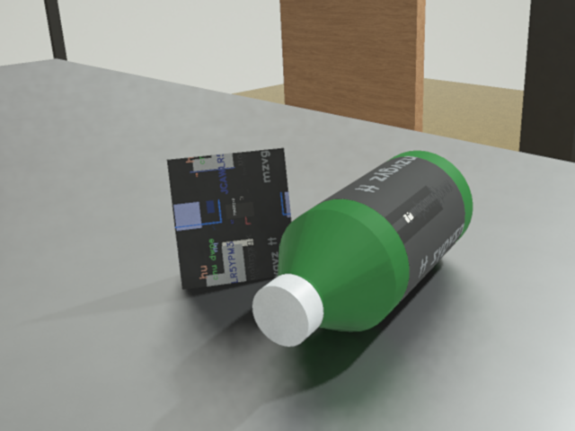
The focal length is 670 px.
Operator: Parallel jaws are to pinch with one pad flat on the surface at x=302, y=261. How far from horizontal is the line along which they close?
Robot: around 57 deg
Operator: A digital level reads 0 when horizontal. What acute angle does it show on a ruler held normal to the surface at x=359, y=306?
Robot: around 13 deg
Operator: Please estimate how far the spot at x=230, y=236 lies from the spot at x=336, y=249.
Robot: around 11 centimetres
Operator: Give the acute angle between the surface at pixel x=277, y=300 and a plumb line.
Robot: around 0 deg
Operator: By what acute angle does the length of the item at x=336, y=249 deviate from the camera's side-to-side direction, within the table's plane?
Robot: around 58 deg
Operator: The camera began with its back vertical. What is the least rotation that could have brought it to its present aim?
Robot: around 21 deg
